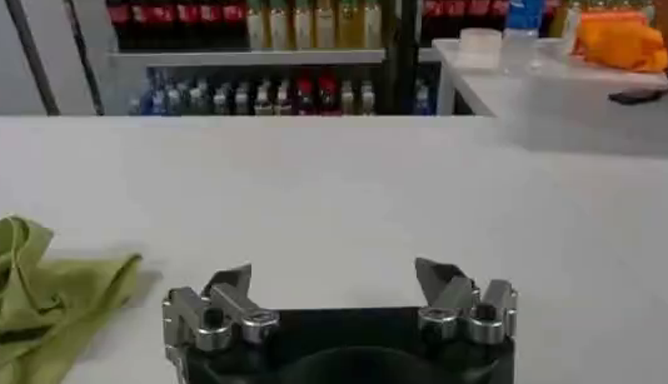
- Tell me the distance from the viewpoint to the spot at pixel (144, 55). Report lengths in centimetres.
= 127.1
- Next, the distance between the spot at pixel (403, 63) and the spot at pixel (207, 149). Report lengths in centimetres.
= 81.5
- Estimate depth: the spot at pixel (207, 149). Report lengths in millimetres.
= 560
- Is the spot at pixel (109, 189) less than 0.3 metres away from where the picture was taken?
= no
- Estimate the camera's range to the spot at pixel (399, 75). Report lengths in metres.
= 1.226
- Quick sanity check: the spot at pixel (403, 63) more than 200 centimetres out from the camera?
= no
